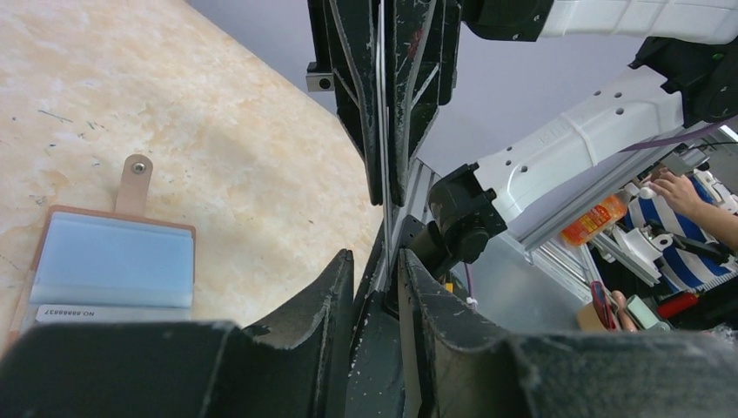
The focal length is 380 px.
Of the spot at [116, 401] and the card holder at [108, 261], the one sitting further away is the card holder at [108, 261].
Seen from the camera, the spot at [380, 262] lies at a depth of 47.6 cm.
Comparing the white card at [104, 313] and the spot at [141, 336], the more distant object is the white card at [104, 313].
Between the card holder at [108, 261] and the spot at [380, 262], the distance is 29.0 cm.
